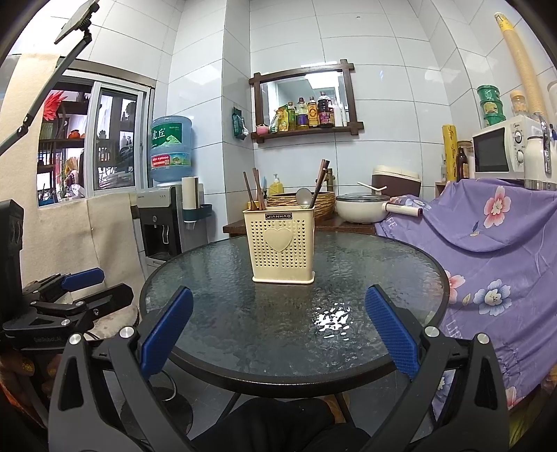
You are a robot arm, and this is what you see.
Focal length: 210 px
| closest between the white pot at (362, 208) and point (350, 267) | point (350, 267) |
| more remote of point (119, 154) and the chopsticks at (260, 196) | point (119, 154) |
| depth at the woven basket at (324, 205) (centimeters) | 107.5 |
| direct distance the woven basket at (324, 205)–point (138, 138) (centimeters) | 123.2 |
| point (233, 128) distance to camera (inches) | 48.8 |
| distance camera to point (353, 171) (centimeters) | 132.2 |
